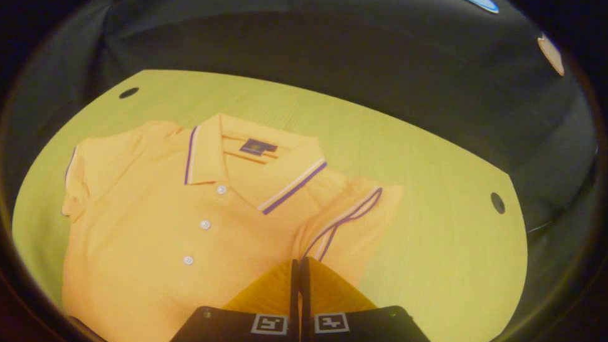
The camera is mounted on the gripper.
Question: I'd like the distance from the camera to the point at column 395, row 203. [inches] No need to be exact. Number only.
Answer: 9

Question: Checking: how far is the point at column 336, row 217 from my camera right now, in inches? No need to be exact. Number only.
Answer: 8

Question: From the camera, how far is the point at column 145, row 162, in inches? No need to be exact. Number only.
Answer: 8

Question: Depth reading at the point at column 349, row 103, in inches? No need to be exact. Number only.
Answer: 15

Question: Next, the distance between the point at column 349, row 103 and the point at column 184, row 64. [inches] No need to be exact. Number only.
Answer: 17

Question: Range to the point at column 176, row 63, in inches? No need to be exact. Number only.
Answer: 15

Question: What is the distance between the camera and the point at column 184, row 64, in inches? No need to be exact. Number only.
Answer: 15

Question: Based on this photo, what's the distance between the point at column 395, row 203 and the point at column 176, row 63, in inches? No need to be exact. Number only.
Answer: 24

